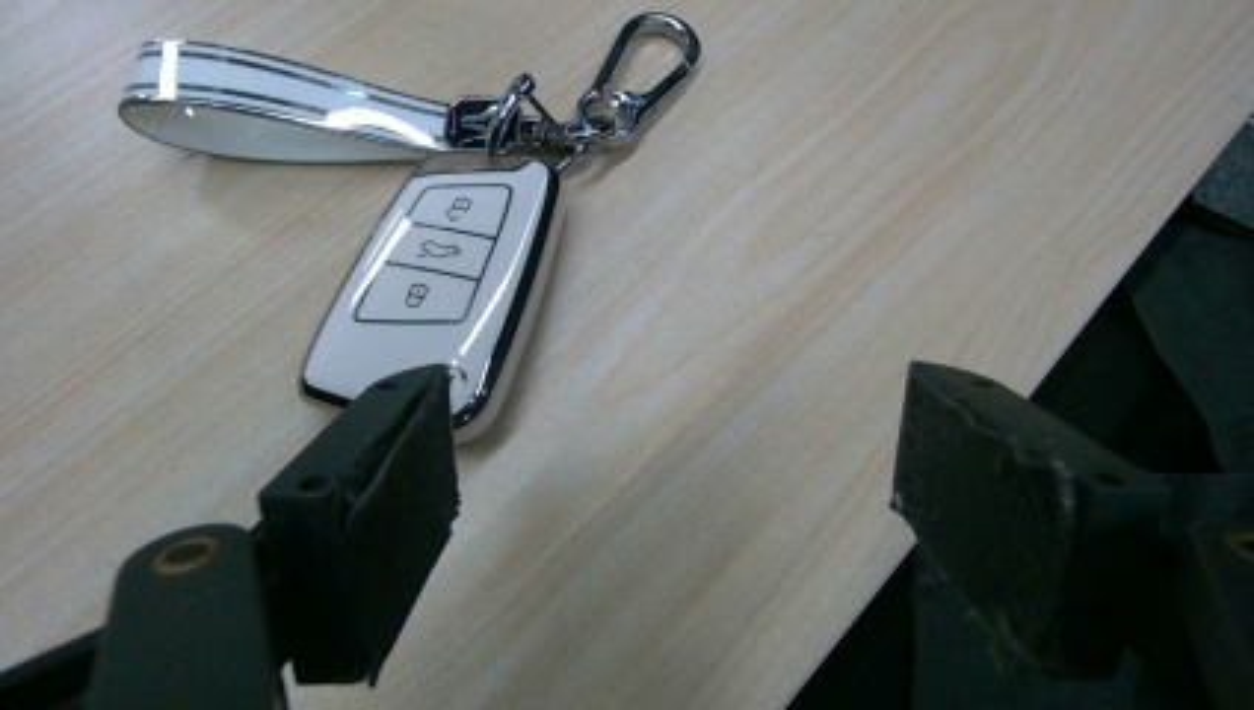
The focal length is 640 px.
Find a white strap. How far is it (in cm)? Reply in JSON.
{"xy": [229, 102], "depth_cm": 13.8}
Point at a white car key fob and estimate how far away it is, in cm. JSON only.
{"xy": [442, 288], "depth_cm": 12.7}
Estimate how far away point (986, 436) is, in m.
0.076
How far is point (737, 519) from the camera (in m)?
0.128
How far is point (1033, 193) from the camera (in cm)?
15.7
